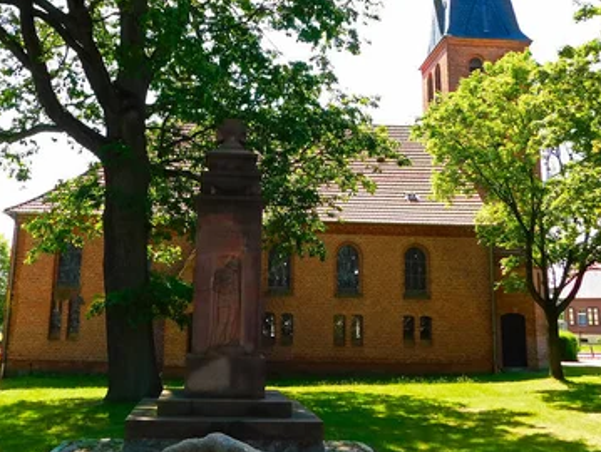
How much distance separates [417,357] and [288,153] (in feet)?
51.5

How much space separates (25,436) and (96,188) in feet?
23.1

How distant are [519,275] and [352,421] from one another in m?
14.2

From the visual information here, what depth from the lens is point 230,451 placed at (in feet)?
13.7

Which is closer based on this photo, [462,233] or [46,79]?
[46,79]

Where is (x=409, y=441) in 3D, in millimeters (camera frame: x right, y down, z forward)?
(1808, 3582, 11075)

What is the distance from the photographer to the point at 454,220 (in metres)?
28.1

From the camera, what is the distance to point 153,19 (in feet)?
35.2

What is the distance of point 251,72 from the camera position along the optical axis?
40.4 feet

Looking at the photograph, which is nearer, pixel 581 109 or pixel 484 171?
pixel 581 109

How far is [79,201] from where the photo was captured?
605 inches

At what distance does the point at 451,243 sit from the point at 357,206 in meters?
4.34

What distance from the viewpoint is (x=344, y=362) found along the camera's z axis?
88.1 ft

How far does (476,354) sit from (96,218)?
1649 cm

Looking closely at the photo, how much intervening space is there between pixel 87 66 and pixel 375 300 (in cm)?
1681

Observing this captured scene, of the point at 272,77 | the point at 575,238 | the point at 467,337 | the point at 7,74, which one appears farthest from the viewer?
the point at 467,337

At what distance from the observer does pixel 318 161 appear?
639 inches

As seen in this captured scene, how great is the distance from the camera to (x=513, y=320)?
2914 centimetres

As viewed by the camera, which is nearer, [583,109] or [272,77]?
[272,77]

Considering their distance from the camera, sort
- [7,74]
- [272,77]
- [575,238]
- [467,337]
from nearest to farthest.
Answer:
[272,77], [7,74], [575,238], [467,337]

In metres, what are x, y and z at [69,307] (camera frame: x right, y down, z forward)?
(-9.70, 3.38, 26.36)

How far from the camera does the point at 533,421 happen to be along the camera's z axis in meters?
13.9

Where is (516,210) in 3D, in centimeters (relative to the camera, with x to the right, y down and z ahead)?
(736, -59, 2213)
